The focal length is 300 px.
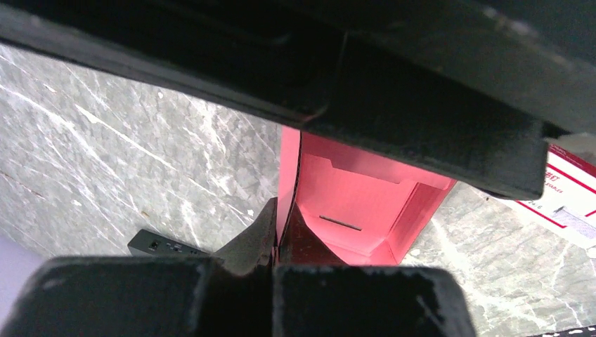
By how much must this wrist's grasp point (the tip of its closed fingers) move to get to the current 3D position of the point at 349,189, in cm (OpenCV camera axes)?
(4.1, -0.5, 5.1)

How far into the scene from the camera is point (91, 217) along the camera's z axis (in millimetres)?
394

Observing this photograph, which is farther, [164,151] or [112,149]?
[112,149]

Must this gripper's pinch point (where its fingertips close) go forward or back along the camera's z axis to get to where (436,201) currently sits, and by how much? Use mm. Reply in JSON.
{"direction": "forward", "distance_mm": 18}

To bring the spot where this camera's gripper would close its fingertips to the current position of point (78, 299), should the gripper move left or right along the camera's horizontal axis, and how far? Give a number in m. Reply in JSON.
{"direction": "left", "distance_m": 0.017}

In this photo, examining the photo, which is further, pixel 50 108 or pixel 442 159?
pixel 50 108

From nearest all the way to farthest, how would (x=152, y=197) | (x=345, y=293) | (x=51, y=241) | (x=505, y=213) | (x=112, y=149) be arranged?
(x=345, y=293)
(x=505, y=213)
(x=112, y=149)
(x=152, y=197)
(x=51, y=241)

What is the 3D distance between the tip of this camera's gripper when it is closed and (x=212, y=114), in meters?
0.103

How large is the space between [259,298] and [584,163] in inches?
7.01

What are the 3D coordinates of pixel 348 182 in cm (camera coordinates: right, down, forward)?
(3.3, 0.8, 19.6)

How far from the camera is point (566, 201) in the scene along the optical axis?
0.156 metres

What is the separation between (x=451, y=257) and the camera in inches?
9.03

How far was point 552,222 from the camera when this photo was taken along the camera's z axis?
166 millimetres

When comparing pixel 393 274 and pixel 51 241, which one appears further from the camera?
pixel 51 241

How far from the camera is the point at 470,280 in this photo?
0.239 metres

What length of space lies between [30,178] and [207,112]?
32.4 centimetres

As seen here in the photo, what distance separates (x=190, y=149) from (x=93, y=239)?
1.020 ft

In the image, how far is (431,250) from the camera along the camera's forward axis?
23.2 centimetres

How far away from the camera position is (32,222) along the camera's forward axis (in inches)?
19.00

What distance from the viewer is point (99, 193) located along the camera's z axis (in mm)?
347

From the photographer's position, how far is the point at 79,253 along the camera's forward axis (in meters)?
0.500

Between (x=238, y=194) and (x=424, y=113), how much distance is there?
0.228m

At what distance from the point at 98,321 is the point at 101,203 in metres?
0.394

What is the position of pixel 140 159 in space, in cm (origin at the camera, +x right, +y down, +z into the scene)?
(-14.5, -1.0, 27.9)

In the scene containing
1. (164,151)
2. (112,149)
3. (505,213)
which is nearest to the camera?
(505,213)

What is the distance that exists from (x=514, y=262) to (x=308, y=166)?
6.43 inches

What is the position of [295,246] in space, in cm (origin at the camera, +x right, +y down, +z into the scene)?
(0.0, 2.2, 8.8)
